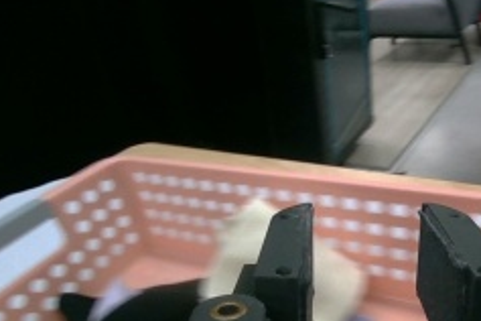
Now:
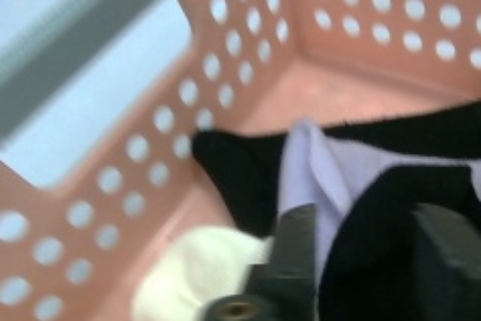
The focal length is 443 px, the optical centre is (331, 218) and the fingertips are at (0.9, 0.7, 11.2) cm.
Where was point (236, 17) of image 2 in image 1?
[96, 230]
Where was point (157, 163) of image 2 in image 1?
[29, 312]
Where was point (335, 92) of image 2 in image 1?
[163, 272]
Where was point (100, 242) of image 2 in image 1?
out of view
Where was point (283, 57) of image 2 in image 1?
[132, 253]
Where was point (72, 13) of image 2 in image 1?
out of view
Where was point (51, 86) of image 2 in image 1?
out of view
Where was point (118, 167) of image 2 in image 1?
[1, 311]
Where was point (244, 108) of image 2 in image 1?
[100, 282]
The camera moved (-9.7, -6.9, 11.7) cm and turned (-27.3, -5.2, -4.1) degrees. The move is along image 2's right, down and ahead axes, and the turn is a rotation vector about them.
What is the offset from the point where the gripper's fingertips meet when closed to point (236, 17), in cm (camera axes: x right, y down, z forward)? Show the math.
Same point in image 1: (96, 230)
Lens distortion: small
Without the rotation = (96, 230) rotated by (27.3, 5.2, 4.1) degrees = (130, -9)
Disparity in x = 130 − 236 = -106 px
Pixels from centre = 130 − 331 = -201 px
Depth = (focal length × move right − pixels from centre × move ahead) ÷ disparity = (443 × (-9.7) − (-201) × 11.7) ÷ (-106) = (-4297.1 − (-2351.7)) ÷ (-106) = -1945.4 ÷ (-106) = 18.4 cm
Right of the camera = (x − centre x) × depth ÷ focal length = (236 − 331) × 18.4 ÷ 443 = -3.9 cm
Down from the camera = (y − centre y) × depth ÷ focal length = (17 − 218) × 18.4 ÷ 443 = -8.3 cm
Offset = (right, down, depth) − fingertips = (-3.9, -8.3, 18.4) − (0.9, 0.7, 11.2) = (-4.8, -9.0, 7.2) cm
Is that point where the fingertips would close? no
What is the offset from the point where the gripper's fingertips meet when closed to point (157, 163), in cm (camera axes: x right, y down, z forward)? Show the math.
Same point in image 1: (29, 312)
Lens distortion: small
Without the rotation = (29, 312) rotated by (27.3, 5.2, 4.1) degrees = (80, 77)
Disparity in y = 77 − 163 = -86 px
Pixels from centre = 77 − 218 = -141 px
Depth = (focal length × move down − pixels from centre × move ahead) ÷ disparity = (443 × (-6.9) − (-141) × 11.7) ÷ (-86) = (-3056.7 − (-1649.7)) ÷ (-86) = -1407 ÷ (-86) = 16.4 cm
Right of the camera = (x − centre x) × depth ÷ focal length = (157 − 331) × 16.4 ÷ 443 = -6.4 cm
Down from the camera = (y − centre y) × depth ÷ focal length = (163 − 218) × 16.4 ÷ 443 = -2.0 cm
Offset = (right, down, depth) − fingertips = (-6.4, -2.0, 16.4) − (0.9, 0.7, 11.2) = (-7.3, -2.7, 5.2) cm
Is that point where the fingertips would close? no
